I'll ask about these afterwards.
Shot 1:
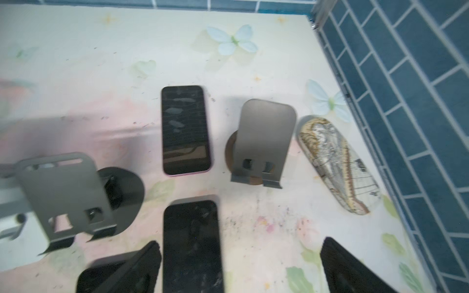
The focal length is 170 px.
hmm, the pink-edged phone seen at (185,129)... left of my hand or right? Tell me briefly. Going by the photo, left.
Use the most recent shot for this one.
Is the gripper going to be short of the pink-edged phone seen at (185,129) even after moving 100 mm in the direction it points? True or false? True.
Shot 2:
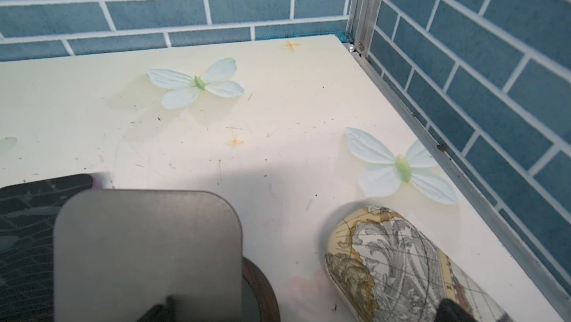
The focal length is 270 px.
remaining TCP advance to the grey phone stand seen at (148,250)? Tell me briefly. Close to 12 mm.
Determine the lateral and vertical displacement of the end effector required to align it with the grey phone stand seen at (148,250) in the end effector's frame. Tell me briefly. Approximately 53 mm left and 17 mm up.
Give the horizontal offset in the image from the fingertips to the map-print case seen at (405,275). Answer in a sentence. That's 62 mm right.
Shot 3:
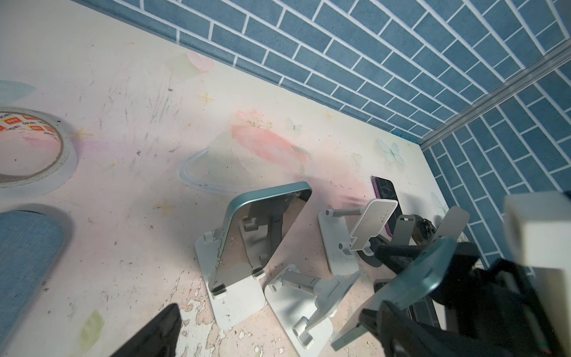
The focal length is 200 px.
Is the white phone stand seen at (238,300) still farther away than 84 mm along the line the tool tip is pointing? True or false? True.
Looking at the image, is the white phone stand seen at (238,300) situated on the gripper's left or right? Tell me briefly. Hmm, left.
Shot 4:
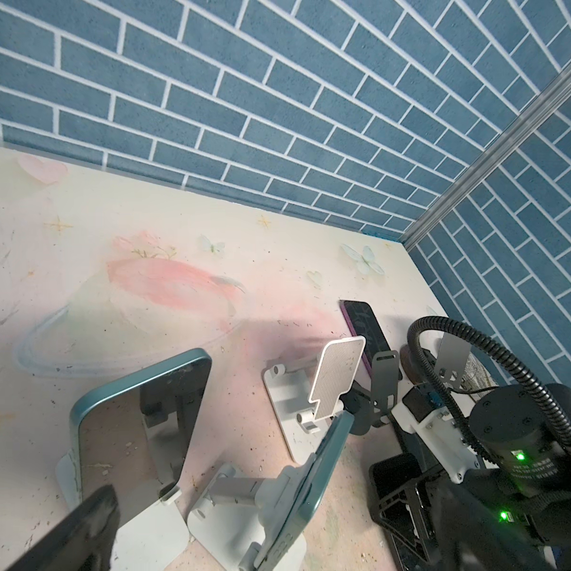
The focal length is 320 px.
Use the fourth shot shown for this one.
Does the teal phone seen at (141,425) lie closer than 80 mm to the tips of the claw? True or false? False.
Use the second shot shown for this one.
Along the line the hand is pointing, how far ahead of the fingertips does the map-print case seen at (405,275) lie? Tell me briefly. 46 mm along the approach axis.
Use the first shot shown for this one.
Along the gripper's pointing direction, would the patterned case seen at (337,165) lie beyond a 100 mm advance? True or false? True.
